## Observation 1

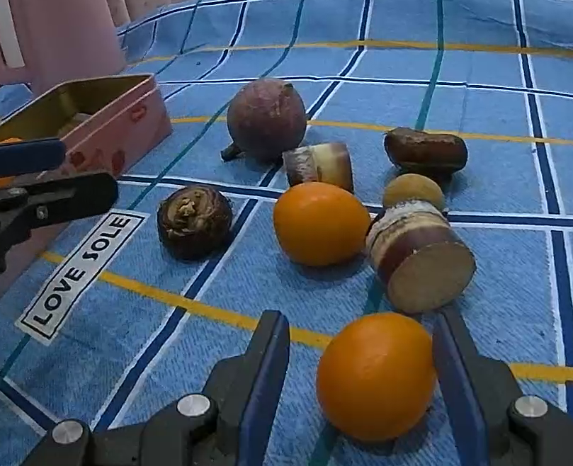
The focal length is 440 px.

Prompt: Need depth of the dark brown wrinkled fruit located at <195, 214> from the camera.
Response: ~20.1 cm

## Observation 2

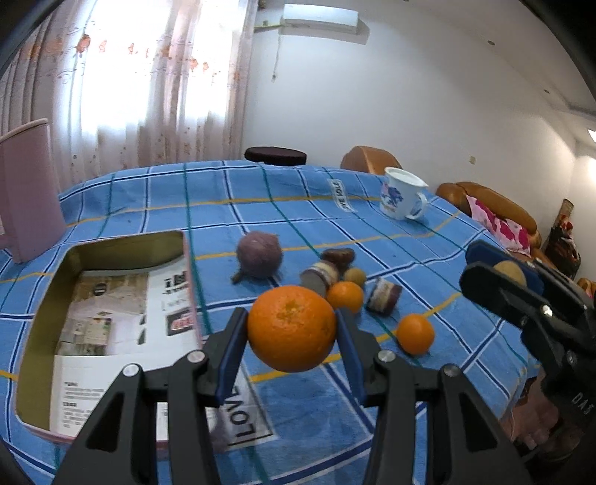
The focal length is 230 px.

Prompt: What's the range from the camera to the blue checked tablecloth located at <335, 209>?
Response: ~44.6 cm

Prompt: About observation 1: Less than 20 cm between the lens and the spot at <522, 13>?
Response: No

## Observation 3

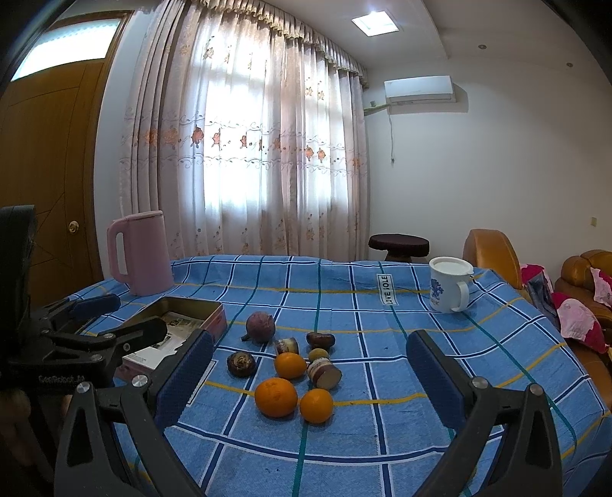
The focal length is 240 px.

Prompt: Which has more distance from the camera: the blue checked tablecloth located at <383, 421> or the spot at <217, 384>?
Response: The spot at <217, 384>

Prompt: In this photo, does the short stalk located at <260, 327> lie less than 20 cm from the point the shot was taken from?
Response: No

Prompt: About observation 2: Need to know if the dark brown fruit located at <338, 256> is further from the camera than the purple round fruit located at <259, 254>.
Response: Yes

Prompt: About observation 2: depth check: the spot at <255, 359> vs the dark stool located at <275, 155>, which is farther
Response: The dark stool located at <275, 155>

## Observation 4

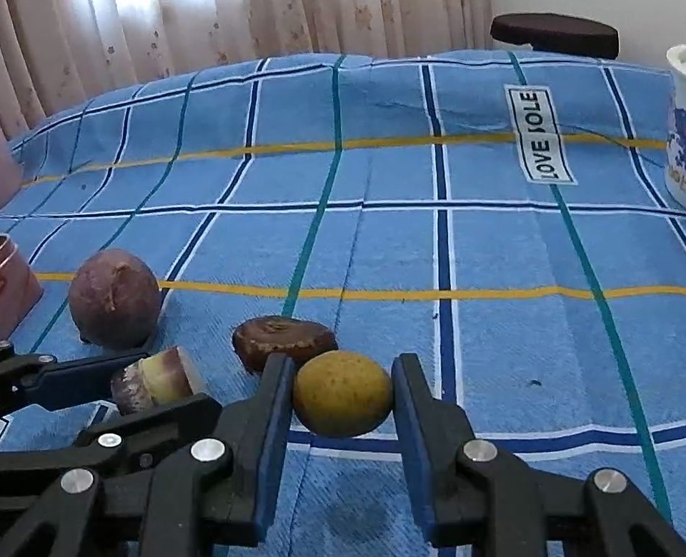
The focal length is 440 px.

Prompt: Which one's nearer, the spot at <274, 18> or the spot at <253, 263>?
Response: The spot at <253, 263>

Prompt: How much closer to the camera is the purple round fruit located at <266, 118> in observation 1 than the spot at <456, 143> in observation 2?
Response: 172.7 cm

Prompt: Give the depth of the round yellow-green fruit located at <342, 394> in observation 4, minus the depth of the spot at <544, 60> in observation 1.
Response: -19.6 cm

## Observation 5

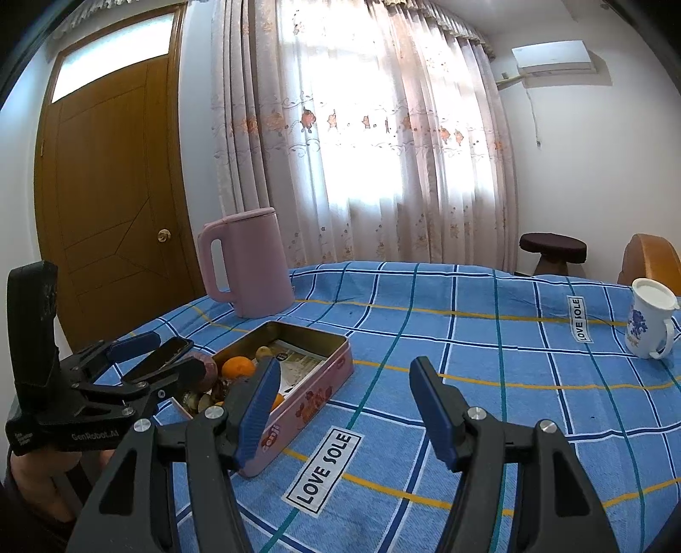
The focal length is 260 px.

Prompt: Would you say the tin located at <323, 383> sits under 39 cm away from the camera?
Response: Yes

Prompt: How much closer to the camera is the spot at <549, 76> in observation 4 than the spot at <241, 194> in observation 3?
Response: 112.5 cm

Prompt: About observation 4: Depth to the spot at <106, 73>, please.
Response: ~93.0 cm

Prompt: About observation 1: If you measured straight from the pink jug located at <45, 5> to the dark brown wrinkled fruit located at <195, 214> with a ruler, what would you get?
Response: ~43.9 cm

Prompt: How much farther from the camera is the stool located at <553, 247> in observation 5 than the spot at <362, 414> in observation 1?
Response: 132.0 cm

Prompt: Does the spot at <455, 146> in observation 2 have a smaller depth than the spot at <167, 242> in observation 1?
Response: No

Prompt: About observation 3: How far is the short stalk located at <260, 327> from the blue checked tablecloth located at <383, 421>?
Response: ~21.8 cm

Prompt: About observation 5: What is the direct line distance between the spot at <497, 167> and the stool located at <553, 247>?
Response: ~82.8 cm

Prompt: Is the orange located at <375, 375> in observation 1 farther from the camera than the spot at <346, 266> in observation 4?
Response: No

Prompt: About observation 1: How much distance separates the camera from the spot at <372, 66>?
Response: ~35.2 cm

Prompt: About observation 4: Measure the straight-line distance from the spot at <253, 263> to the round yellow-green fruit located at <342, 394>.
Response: ~14.9 cm

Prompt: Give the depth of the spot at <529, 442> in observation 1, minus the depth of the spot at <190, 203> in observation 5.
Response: -90.9 cm

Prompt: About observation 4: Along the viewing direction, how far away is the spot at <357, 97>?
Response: ~33.0 cm

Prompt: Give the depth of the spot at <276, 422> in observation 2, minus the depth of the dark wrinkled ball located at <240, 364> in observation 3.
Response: -15.5 cm

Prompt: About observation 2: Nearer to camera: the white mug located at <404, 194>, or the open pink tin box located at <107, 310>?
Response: The open pink tin box

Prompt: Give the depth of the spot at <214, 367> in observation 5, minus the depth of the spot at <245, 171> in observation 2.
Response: -15.1 cm

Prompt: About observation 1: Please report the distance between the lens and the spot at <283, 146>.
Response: ~24.6 cm

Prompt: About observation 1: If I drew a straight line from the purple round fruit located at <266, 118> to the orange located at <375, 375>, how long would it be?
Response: ~16.5 cm

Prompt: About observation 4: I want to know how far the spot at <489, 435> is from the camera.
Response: ~14.4 cm

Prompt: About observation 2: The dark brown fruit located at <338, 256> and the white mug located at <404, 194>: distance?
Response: ~28.0 cm

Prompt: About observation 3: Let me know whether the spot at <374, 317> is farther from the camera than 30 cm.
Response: Yes

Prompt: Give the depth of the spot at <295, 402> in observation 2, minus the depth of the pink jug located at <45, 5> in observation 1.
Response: -29.2 cm

